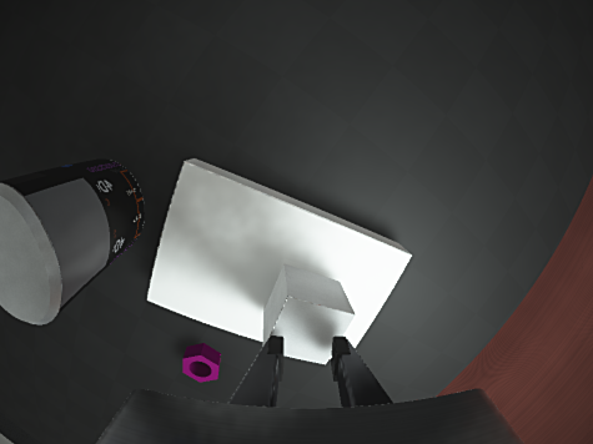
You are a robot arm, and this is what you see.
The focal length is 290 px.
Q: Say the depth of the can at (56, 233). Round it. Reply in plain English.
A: Measured from the camera, the can at (56, 233) is 9 centimetres away.
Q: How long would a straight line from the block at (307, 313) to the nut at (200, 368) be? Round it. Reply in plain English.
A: The straight-line distance between the block at (307, 313) and the nut at (200, 368) is 15 centimetres.
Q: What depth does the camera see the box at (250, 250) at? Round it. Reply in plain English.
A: Measured from the camera, the box at (250, 250) is 18 centimetres away.
